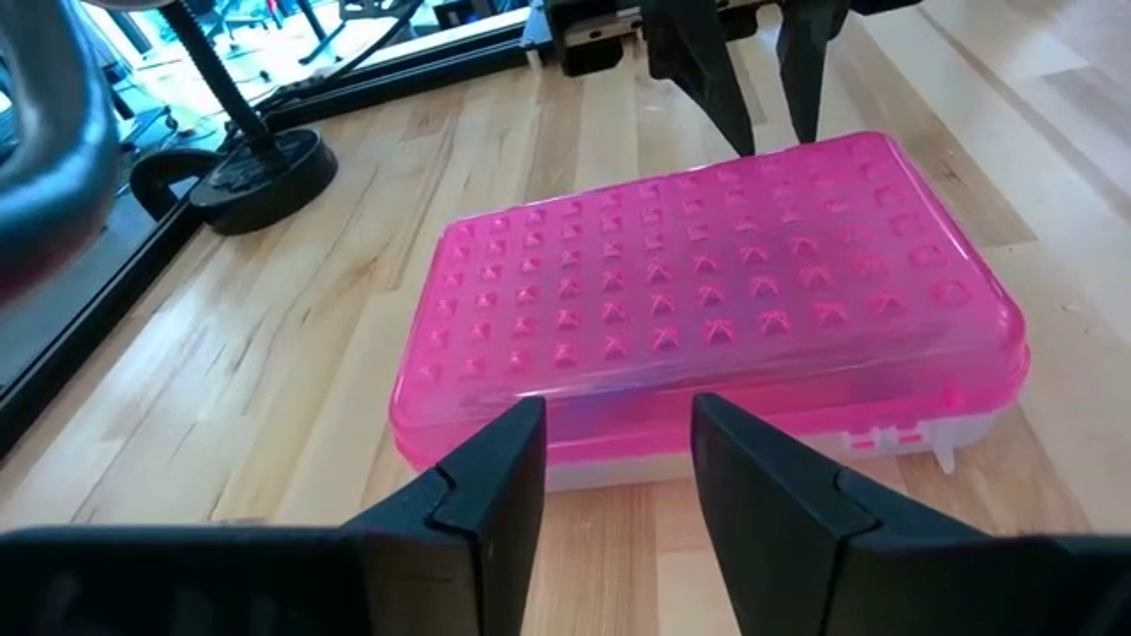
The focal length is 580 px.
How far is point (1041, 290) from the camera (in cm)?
23.6
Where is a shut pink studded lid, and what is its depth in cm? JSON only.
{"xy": [709, 281], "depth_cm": 20.0}
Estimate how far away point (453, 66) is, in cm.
59.1
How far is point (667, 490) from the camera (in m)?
0.221
